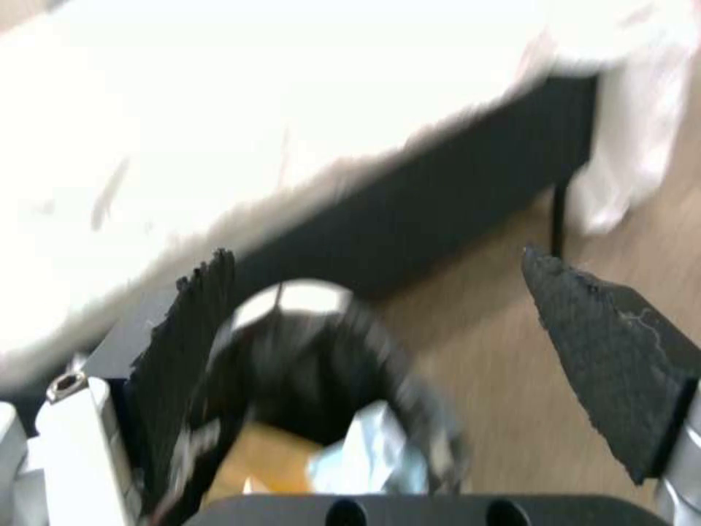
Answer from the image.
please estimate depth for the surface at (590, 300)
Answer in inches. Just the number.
3.4
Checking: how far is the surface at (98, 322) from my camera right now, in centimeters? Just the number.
41.8
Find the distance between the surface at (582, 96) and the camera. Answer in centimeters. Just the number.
47.2
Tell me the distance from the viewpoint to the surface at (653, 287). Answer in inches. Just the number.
25.2
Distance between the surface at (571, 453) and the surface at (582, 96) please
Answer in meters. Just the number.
0.395
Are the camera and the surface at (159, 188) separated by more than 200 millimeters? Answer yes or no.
yes
